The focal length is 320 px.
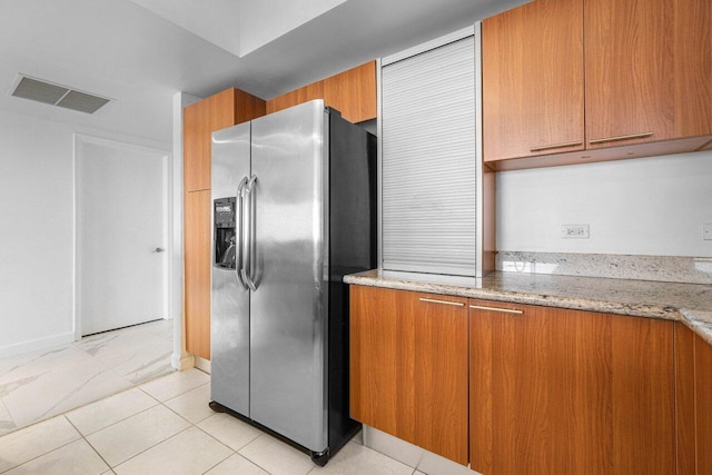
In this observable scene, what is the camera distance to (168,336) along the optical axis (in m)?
3.82

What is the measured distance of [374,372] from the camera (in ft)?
5.60

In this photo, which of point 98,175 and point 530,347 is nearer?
point 530,347

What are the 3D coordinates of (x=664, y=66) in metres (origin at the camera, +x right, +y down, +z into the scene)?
(1.29, -0.72, 1.33)

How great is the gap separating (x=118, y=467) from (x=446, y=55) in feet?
9.45

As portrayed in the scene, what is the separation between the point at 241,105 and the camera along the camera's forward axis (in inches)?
103

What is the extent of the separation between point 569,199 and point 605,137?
0.47 meters

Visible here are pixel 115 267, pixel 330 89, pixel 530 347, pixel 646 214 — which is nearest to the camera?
pixel 530 347

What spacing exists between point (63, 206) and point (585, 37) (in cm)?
491

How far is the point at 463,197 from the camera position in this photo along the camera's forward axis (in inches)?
71.1

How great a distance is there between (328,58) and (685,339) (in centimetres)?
251

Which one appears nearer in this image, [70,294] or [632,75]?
[632,75]

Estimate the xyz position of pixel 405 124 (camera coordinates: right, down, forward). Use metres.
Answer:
(0.31, -0.71, 2.00)

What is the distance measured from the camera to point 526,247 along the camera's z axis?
195cm

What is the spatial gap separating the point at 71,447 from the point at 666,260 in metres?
3.38

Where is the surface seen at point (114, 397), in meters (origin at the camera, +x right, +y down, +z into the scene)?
(-1.82, 1.21, 2.39)

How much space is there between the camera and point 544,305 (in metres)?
1.23

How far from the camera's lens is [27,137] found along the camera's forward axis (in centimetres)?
335

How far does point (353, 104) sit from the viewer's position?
227cm

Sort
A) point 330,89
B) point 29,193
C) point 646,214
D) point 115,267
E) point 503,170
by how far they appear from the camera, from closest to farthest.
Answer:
point 646,214, point 503,170, point 330,89, point 29,193, point 115,267

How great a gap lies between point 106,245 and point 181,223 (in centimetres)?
185

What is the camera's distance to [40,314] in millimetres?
3449

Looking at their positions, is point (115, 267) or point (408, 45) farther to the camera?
point (115, 267)
